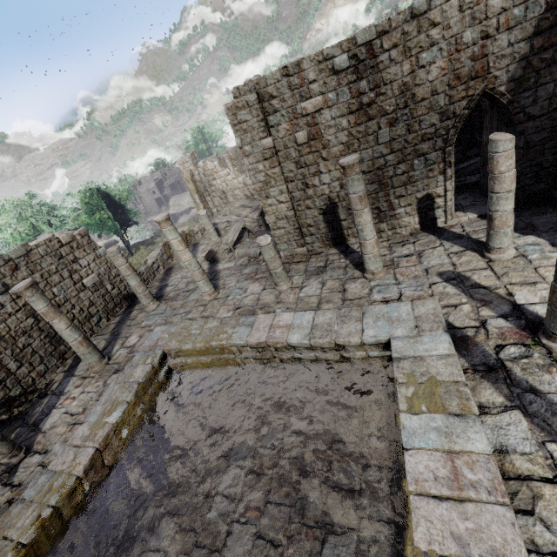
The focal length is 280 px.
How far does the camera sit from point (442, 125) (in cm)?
907

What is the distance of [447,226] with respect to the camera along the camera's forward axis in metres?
10.5

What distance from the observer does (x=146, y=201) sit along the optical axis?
77.6m

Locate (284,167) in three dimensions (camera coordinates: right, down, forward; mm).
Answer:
(223, -4380, 10992)

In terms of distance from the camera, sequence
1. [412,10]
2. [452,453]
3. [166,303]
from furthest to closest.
1. [166,303]
2. [412,10]
3. [452,453]

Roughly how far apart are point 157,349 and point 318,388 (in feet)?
20.0

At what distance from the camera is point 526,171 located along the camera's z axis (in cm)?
913

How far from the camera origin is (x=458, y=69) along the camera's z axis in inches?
323

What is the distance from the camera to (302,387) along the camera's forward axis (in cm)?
707

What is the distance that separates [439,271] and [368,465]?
5992 mm

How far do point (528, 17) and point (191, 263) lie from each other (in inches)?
492

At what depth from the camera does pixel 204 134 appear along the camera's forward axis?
66.1 m

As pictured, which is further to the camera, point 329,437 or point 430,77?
point 430,77

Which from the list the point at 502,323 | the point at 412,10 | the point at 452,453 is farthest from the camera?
the point at 412,10

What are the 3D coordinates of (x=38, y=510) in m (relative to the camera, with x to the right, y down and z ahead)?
(-5.32, 5.15, 6.18)

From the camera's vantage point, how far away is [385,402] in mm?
6016

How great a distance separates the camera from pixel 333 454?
551 centimetres

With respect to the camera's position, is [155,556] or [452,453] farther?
[155,556]

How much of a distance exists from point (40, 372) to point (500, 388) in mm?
15035

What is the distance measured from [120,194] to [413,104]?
31131mm

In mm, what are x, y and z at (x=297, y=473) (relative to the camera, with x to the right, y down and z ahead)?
(366, 3823, 5449)

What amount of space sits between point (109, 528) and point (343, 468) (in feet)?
17.0

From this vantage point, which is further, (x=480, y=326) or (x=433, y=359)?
(x=480, y=326)
